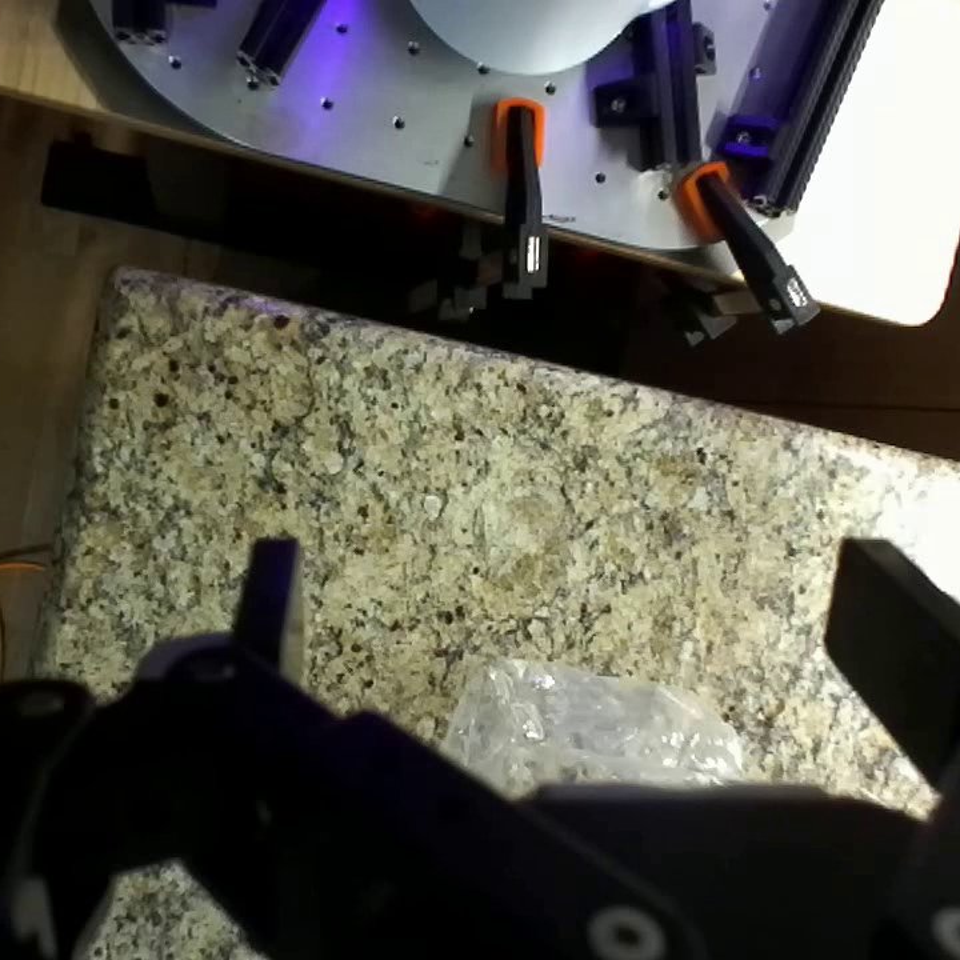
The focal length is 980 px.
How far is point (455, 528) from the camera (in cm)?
50.3
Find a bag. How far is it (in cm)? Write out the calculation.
Position in the image: (598, 720)
Edges: (447, 722), (743, 743)
Size in the image = √((743 − 447)² + (743 − 722)²) = 297 px
Actual size ≈ 14.9 cm
Depth = focal length × actual size ÷ size in the image = 980 × 14.9 ÷ 297 = 49.2 cm
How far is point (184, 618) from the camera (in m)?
0.48
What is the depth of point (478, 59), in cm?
51.2
